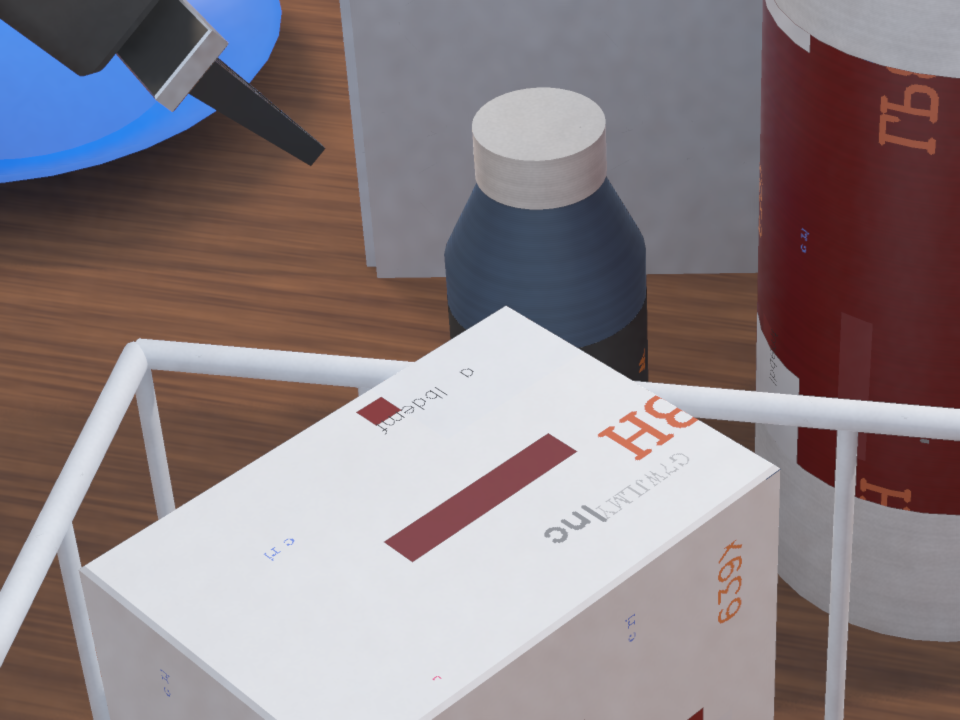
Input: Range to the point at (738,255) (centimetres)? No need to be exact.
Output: Roughly 70 cm from the viewpoint.
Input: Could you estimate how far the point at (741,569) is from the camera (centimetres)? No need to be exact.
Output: Somewhere near 41 cm.
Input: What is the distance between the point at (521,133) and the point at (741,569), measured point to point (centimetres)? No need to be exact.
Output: It comes to 17 cm.
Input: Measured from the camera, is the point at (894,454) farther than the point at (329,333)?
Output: Nope.
